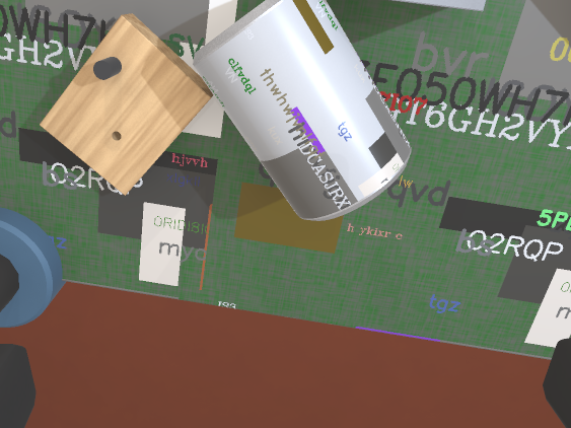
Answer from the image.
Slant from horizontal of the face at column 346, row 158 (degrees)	10°
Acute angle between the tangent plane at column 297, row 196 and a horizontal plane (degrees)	47°
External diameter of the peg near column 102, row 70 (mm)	10 millimetres
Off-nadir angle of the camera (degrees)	23°
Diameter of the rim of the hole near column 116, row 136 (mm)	6 millimetres
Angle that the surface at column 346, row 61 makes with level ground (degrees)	56°
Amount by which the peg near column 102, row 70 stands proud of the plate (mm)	19 millimetres
